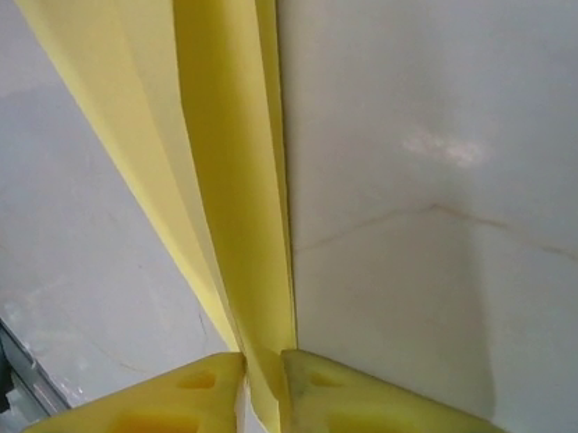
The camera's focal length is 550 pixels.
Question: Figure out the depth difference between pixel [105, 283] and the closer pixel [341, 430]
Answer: Depth difference is 0.069 m.

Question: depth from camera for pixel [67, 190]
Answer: 0.137 m.

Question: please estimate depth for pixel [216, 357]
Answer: It's 0.087 m away.

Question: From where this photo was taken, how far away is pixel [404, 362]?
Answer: Somewhere near 0.076 m.

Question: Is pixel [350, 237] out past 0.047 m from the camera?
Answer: Yes

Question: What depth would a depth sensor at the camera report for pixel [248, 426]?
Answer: 0.114 m, roughly.

